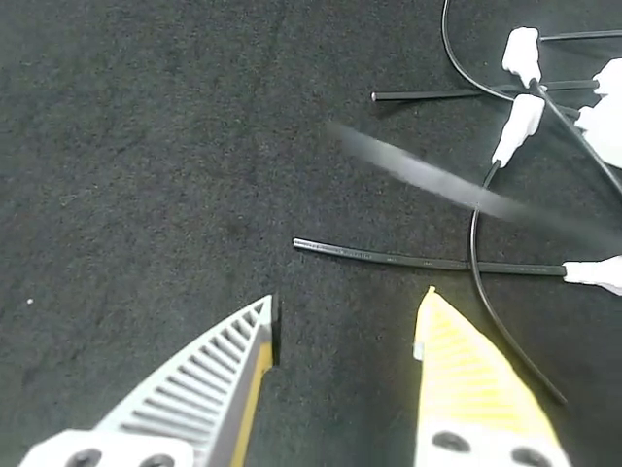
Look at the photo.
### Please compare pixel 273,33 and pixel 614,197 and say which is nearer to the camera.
pixel 614,197

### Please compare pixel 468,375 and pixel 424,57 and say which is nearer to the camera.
pixel 468,375

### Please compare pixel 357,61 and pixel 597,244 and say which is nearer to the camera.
pixel 597,244

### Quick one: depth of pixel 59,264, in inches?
about 8.3 inches

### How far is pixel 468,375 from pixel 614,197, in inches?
about 7.4 inches

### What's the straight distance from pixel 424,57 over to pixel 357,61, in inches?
about 1.6 inches

